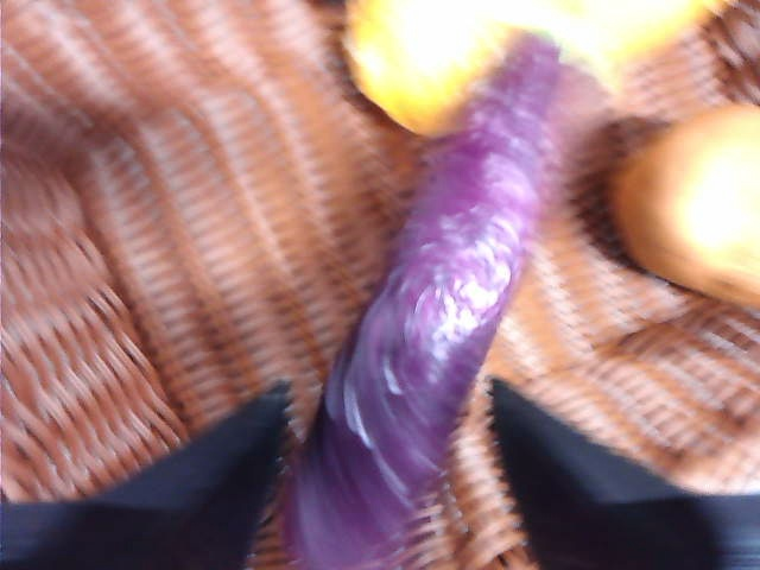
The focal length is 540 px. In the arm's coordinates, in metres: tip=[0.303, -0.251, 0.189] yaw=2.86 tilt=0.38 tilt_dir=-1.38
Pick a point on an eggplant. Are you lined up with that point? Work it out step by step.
Eggplant: pixel (434, 322)
Spot straight below the gripper: (388, 395)
Gap right in the image ≈ 0.014 m
Gap up in the image ≈ 0.020 m
Image right, in the arm's axes = (cos(yaw), sin(yaw)) = (cos(2.86), sin(2.86)) = (-0.961, 0.278)
Image up, in the arm's axes = (-sin(yaw), cos(yaw)) = (-0.278, -0.961)
Move = gap right · image right + gap up · image up = 0.014 · (-0.961, 0.278) + 0.020 · (-0.278, -0.961) = (-0.019, -0.015) m
New position = tip + move = (0.303, -0.251) + (-0.019, -0.015) = (0.284, -0.266) m
Length of the move = √((-0.019)² + (-0.015)²) = 0.024 m
Lined up (within 0.02 m)? 0.024 ≥ 0.02, so no
